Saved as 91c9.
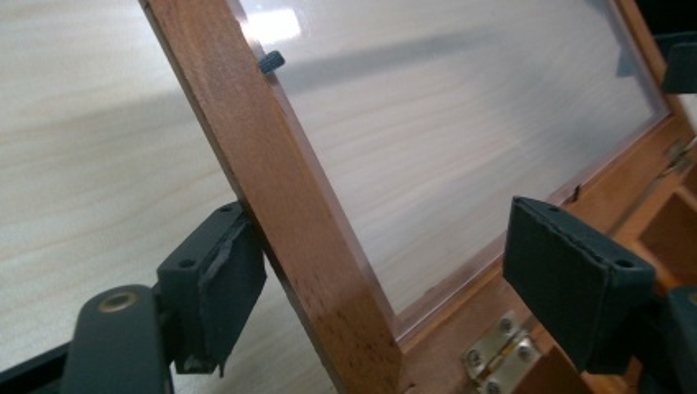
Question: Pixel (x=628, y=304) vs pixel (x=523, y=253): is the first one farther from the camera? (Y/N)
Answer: N

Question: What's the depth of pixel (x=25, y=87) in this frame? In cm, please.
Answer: 15.5

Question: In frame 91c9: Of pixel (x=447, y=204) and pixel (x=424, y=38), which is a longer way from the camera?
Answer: pixel (x=424, y=38)

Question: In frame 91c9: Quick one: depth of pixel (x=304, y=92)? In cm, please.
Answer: 20.6

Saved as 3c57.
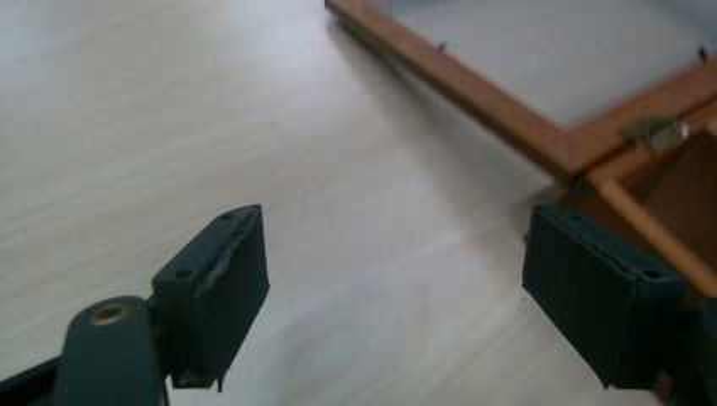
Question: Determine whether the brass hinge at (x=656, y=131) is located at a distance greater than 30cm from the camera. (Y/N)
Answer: N

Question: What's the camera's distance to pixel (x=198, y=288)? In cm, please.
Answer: 6.5

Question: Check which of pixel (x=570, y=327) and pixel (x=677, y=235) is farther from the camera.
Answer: pixel (x=677, y=235)

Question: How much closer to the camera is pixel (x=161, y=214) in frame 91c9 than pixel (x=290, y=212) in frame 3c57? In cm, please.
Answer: 2.6

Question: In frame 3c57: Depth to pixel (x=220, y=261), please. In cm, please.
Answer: 7.3

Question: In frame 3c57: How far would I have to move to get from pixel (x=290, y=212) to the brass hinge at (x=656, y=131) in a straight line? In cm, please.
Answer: 15.5

